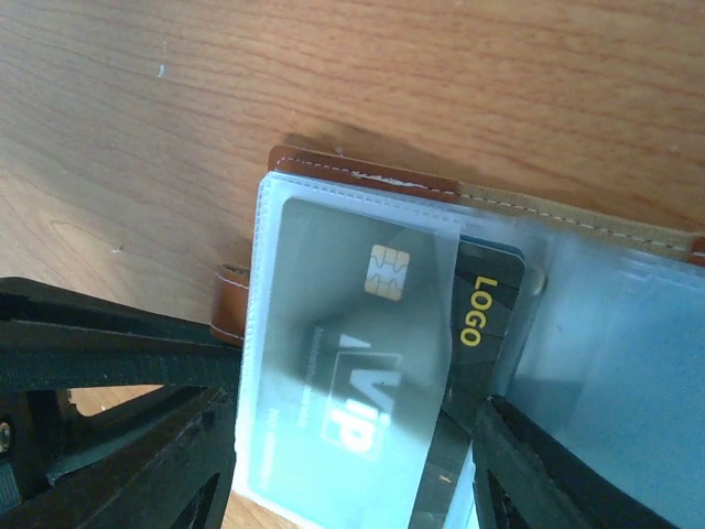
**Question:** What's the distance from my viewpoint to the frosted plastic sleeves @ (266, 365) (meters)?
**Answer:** about 0.114 m

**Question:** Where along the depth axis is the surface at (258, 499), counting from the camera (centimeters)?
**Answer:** about 12.4 cm

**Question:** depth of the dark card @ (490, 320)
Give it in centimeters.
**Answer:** about 8.7 cm

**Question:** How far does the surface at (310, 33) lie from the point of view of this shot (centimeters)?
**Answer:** about 11.5 cm

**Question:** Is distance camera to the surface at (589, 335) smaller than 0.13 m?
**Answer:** yes

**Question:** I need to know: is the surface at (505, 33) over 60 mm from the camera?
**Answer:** yes

